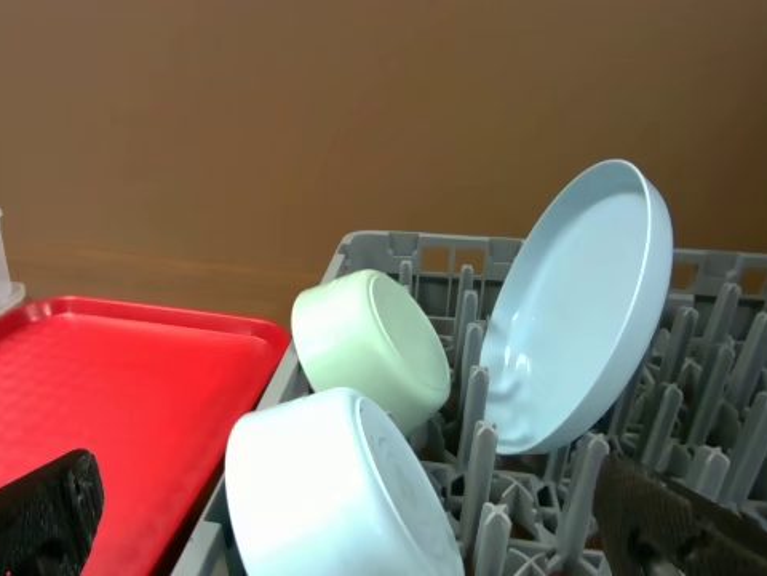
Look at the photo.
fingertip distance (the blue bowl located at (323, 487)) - 9.1 centimetres
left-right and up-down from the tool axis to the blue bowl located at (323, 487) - left 0.9 centimetres and down 6.6 centimetres
